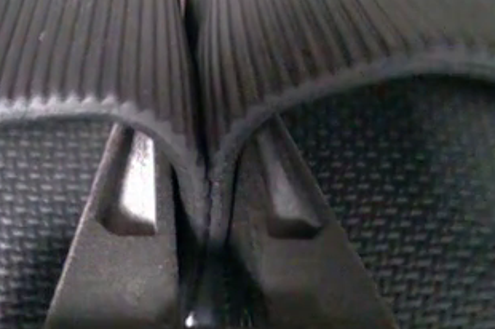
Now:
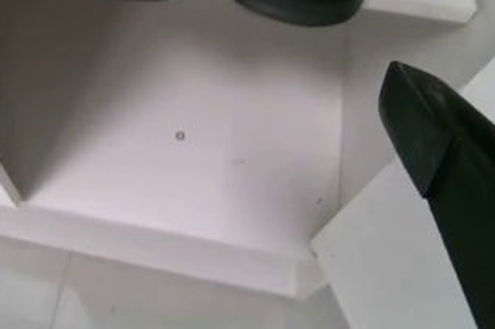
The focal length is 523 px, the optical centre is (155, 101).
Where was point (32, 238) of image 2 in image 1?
out of view
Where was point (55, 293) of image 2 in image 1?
out of view
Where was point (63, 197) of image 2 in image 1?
out of view
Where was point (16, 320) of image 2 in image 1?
out of view
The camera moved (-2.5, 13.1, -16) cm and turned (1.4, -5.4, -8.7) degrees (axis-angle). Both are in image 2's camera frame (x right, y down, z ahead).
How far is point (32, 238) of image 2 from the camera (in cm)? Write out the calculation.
Same point in image 1: out of view, so can't triangulate
Estimated depth ~ 62.0 cm
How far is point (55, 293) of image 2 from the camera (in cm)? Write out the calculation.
Same point in image 1: out of view, so can't triangulate
Estimated depth ~ 59.7 cm
